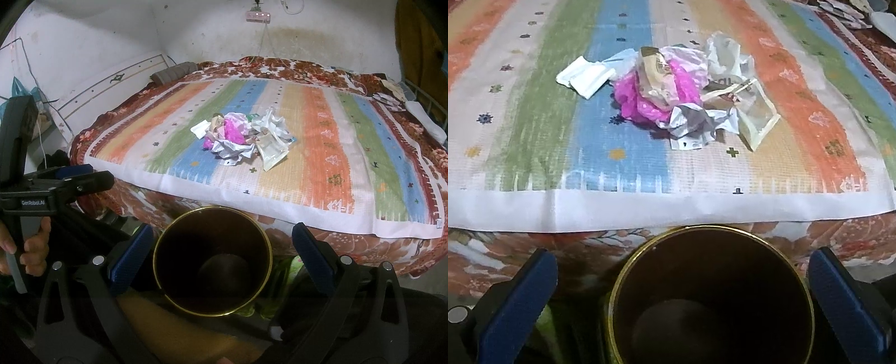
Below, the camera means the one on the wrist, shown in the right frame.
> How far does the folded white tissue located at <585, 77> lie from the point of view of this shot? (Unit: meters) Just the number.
0.423
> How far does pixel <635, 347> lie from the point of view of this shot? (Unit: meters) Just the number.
0.499
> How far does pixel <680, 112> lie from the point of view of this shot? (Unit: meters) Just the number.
0.343
